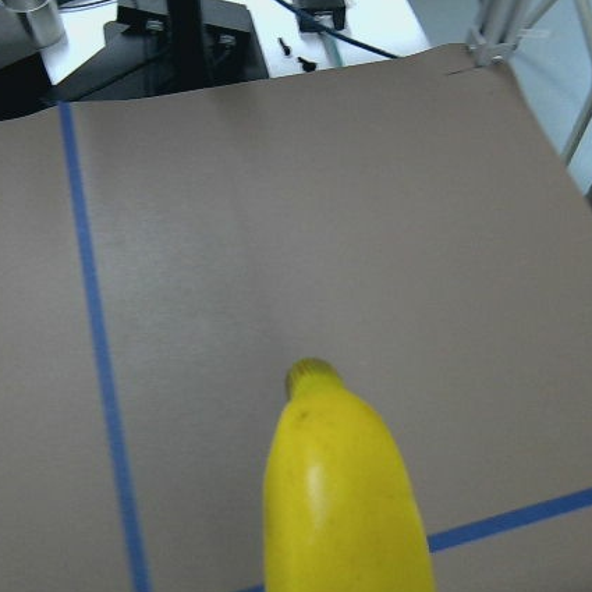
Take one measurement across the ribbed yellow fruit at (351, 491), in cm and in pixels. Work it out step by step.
Real span ≈ 3.5 cm
Edge pixels: (263, 491), (411, 491)
Apparent span = 411 - 263 = 148 px
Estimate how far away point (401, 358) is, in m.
0.45
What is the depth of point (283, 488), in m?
0.15
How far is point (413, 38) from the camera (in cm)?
72.0
